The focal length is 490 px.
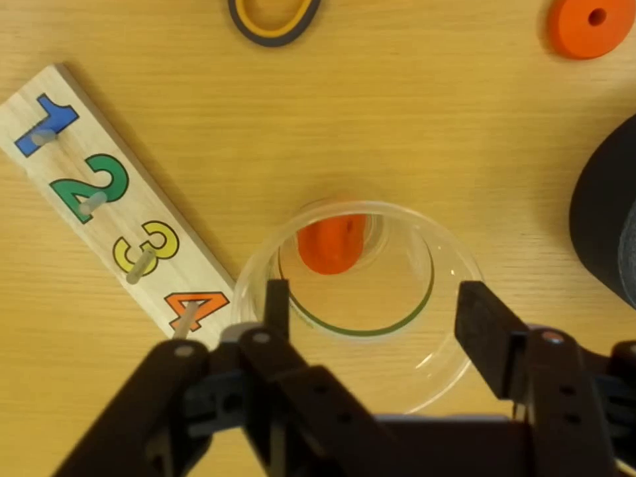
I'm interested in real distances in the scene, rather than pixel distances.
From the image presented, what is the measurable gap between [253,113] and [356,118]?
55 millimetres

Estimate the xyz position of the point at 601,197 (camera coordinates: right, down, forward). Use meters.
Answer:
(0.143, -0.021, 0.256)

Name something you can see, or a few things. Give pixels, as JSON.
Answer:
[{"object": "clear cup", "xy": [422, 228]}]

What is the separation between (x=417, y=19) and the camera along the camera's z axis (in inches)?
9.56

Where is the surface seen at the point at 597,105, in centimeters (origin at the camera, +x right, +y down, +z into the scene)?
(14.4, -6.9, 26.2)

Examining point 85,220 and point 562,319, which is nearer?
point 85,220

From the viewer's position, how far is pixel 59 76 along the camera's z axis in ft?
0.78

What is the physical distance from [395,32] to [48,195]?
20.3cm

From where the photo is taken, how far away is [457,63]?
9.89 inches

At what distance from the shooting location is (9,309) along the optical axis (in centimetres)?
29.9

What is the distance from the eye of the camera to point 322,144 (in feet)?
0.87

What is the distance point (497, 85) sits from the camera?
256 millimetres

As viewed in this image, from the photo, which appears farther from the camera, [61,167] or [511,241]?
[511,241]

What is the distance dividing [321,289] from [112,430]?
217mm

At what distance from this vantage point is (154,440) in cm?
8.7

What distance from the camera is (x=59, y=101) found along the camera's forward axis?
9.49 inches

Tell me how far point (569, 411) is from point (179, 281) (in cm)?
22.9

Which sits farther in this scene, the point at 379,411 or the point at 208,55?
the point at 379,411
